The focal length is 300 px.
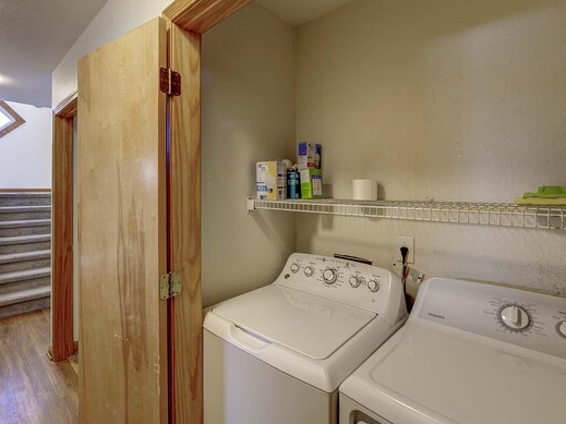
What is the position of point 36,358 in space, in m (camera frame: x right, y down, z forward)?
(-1.97, 1.17, 2.32)

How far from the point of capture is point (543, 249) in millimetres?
1118

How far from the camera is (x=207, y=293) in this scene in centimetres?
134

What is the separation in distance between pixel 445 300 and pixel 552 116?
732 mm

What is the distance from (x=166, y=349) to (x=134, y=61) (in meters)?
1.04

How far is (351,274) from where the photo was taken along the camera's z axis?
1.33 m

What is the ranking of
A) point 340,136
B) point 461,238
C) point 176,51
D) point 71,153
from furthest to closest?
1. point 71,153
2. point 340,136
3. point 461,238
4. point 176,51

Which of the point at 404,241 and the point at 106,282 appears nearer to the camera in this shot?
the point at 106,282

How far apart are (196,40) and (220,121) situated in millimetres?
346

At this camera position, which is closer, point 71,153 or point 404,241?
point 404,241

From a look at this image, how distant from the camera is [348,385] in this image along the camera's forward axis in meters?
0.80

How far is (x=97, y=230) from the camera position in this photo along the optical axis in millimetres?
1215

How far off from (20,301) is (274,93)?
3508 millimetres

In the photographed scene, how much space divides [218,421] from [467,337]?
3.04 feet

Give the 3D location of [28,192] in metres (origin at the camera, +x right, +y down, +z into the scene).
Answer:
(-3.89, -0.30, 4.41)

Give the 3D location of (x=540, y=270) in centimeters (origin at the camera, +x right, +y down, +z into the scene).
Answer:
(90, 21, 112)

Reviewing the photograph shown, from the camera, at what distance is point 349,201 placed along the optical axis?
4.72ft

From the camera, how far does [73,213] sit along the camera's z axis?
233 cm

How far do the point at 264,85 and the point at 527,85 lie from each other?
3.58 ft

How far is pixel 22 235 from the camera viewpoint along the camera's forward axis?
3.59 metres

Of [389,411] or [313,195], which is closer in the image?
[389,411]

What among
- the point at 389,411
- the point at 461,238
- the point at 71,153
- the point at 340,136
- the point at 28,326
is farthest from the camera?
the point at 28,326

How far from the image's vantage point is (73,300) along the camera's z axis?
2.37 meters
